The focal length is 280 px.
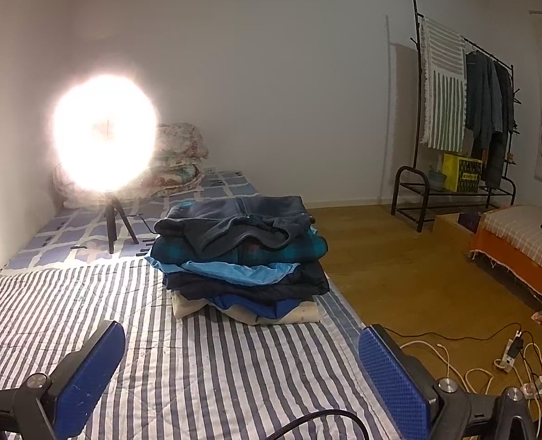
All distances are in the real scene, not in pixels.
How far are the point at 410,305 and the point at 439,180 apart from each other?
4.146 ft

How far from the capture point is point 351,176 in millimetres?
2133

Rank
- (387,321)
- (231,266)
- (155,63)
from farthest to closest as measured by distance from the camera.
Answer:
(155,63) > (387,321) > (231,266)

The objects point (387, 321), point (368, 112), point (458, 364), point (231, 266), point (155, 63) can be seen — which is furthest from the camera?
point (368, 112)

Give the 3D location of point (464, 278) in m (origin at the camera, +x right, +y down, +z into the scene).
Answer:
(1.026, 0.279, 1.211)

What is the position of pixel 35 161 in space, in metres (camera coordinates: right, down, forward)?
(-1.038, -0.288, 0.921)

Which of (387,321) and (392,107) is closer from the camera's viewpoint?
(387,321)

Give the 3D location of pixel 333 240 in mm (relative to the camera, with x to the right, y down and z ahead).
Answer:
(358, 115, 1596)

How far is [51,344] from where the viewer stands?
0.39m

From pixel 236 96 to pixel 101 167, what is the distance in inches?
47.17

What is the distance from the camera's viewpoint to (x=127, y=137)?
70.9 centimetres

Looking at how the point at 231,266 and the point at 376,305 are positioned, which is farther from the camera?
the point at 376,305

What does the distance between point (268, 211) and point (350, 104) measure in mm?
1701

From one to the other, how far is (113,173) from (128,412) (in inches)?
25.72

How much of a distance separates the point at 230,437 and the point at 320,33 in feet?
7.15

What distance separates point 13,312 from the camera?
439mm

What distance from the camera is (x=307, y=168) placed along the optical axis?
1999 millimetres

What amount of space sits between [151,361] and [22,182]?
39.30 inches

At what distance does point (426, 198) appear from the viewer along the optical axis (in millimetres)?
1698

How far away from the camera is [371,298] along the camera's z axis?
109.5 cm

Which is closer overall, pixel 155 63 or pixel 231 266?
pixel 231 266

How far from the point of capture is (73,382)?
2.20 inches

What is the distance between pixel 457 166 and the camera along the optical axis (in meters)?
1.82
